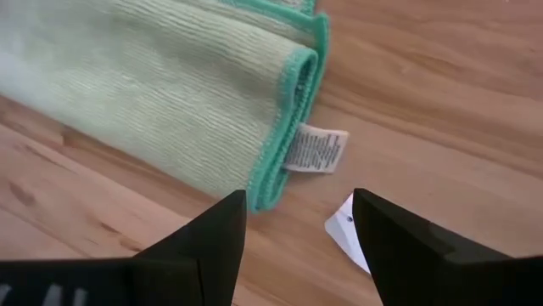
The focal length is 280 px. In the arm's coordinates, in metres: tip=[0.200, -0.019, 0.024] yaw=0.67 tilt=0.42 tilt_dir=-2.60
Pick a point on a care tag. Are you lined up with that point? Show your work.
Care tag: at (316, 149)
Where the gripper would land: (324, 171)
Error right in the image ≈ -0.004 m
Error up in the image ≈ 0.012 m
Image right, in the arm's axes = (cos(yaw), sin(yaw)) = (cos(0.67), sin(0.67)) = (0.784, 0.621)
Image up, in the arm's axes = (-sin(yaw), cos(yaw)) = (-0.621, 0.784)
Move = error right × image right + error up × image up = -0.004 × (0.784, 0.621) + 0.012 × (-0.621, 0.784) = (-0.011, 0.007) m
Target = tip + move = (0.200, -0.019) + (-0.011, 0.007) = (0.189, -0.012) m
Length of the move = √((-0.011)² + 0.007²) = 0.013 m
Lined up (within 0.02 m)? 0.013 < 0.02, so yes
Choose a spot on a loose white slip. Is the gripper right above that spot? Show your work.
Loose white slip: at (347, 229)
Where the gripper would land: (324, 171)
Error right in the image ≈ 0.014 m
Error up in the image ≈ -0.031 m
Image right, in the arm's axes = (cos(yaw), sin(yaw)) = (cos(0.67), sin(0.67)) = (0.784, 0.621)
Image up, in the arm's axes = (-sin(yaw), cos(yaw)) = (-0.621, 0.784)
Move = error right × image right + error up × image up = 0.014 × (0.784, 0.621) + (-0.031) × (-0.621, 0.784) = (0.030, -0.016) m
Target = tip + move = (0.200, -0.019) + (0.030, -0.016) = (0.230, -0.035) m
Length of the move = √(0.030² + (-0.016)²) = 0.034 m
Lined up (within 0.02 m)? 0.034 ≥ 0.02, so no
